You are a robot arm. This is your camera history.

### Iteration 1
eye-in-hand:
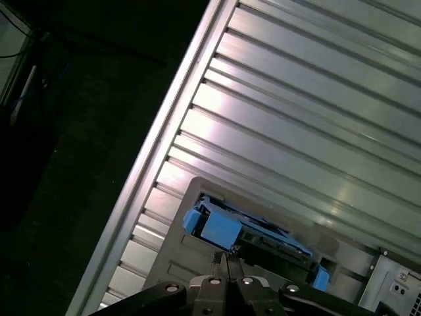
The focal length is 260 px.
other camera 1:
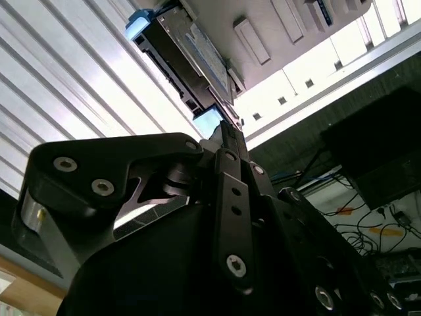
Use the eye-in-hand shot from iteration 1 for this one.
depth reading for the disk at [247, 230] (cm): 20.4

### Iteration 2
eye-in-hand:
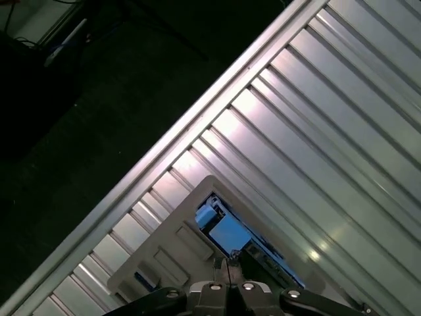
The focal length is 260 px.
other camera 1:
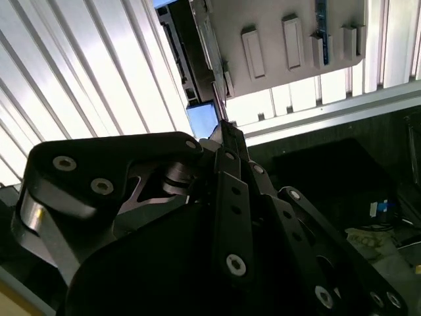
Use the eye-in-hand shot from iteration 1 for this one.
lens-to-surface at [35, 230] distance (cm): 116.7
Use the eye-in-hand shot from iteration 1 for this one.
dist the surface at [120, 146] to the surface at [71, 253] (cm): 53.1
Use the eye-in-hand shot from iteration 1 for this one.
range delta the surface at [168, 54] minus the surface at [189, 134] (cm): 81.7
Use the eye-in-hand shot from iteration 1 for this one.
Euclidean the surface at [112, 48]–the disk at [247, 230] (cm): 114.0
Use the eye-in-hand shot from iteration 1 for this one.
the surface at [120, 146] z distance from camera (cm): 117.2
